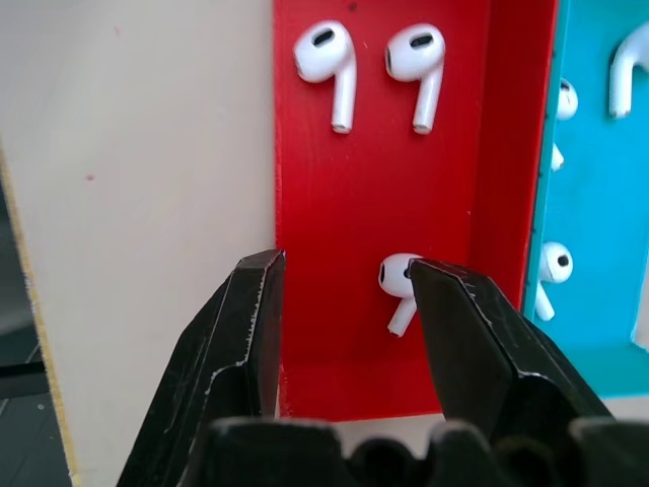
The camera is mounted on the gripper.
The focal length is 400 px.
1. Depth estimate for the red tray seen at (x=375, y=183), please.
approx. 5.3 inches
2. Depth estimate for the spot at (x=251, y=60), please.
approx. 4.9 inches
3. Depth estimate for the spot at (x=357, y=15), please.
approx. 4.9 inches
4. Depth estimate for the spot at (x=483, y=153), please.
approx. 5.3 inches
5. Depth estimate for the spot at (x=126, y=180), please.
approx. 5.0 inches
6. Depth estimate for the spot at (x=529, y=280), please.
approx. 4.7 inches
